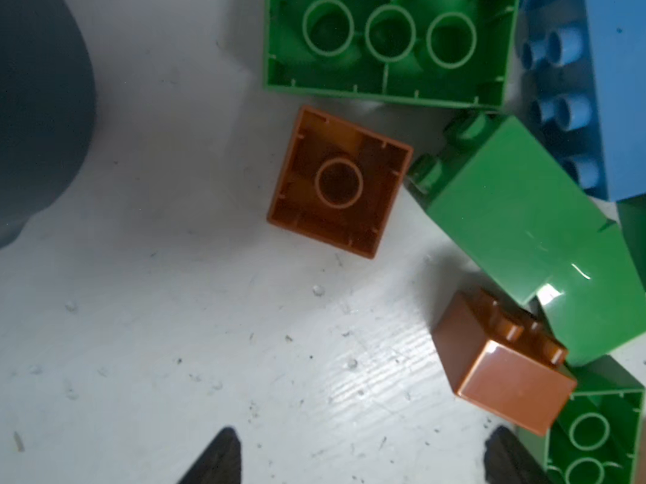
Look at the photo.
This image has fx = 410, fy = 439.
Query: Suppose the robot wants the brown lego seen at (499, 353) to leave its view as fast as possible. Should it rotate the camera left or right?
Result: left
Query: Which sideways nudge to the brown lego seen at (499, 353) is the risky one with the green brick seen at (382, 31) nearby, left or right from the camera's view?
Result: left
